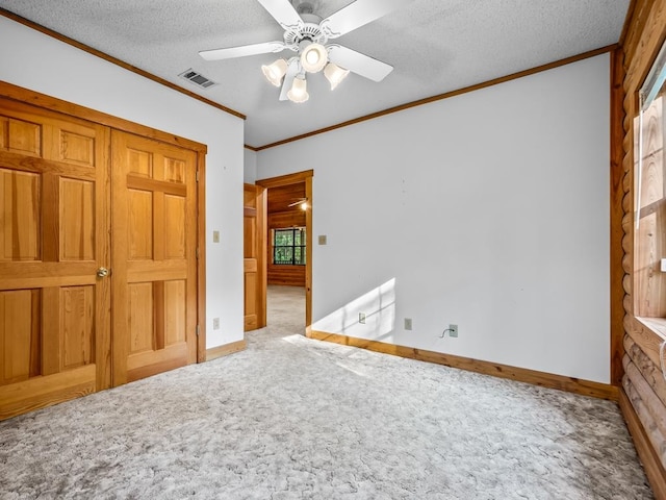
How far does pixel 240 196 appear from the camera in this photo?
3684 millimetres

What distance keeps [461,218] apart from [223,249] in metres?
2.44

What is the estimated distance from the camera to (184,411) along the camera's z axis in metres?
2.24

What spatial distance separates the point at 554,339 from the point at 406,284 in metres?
1.33

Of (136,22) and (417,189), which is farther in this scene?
(417,189)

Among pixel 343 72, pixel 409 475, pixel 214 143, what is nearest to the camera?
pixel 409 475

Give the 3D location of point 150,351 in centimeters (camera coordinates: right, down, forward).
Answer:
(-159, 88, 285)

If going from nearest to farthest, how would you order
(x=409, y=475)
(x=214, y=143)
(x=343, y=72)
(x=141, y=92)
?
1. (x=409, y=475)
2. (x=343, y=72)
3. (x=141, y=92)
4. (x=214, y=143)

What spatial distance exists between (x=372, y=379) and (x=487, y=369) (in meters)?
1.05

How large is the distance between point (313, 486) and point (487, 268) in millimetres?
2267

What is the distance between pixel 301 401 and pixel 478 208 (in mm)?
2251

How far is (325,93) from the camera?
3180 mm

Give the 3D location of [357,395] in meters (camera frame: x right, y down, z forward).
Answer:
(0.19, 1.11, 2.50)

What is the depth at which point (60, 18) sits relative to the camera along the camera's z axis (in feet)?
7.12

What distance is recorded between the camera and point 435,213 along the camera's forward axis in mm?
3250

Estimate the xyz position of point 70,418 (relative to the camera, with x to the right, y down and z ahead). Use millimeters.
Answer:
(-1716, 1098, 2137)

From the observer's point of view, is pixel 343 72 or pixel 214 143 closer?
pixel 343 72

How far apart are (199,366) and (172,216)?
1438 millimetres

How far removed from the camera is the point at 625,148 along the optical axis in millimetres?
2297

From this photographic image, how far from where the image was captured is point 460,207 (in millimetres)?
3107

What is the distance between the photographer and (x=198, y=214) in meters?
3.22

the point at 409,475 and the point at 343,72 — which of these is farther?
the point at 343,72

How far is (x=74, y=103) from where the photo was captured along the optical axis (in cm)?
242
